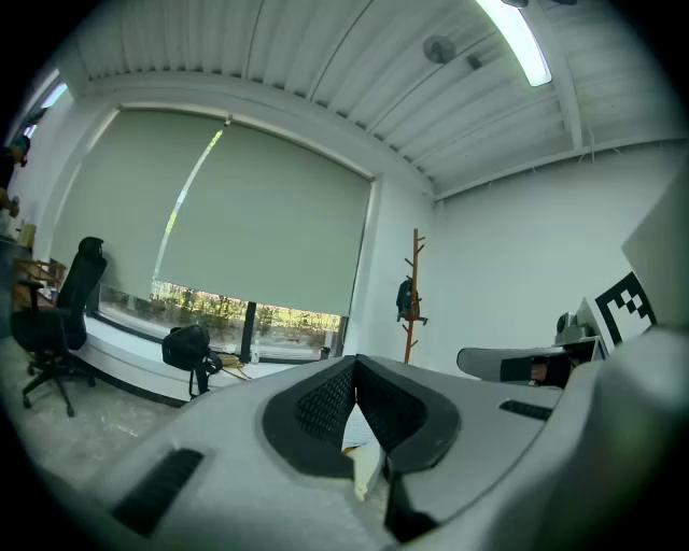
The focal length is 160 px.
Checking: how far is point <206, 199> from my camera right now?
Depth: 98 centimetres.
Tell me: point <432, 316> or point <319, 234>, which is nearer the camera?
Point <319, 234> is the nearer one.
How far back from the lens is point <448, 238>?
Maybe 185 centimetres.
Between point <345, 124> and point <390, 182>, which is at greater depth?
The more distant is point <390, 182>.
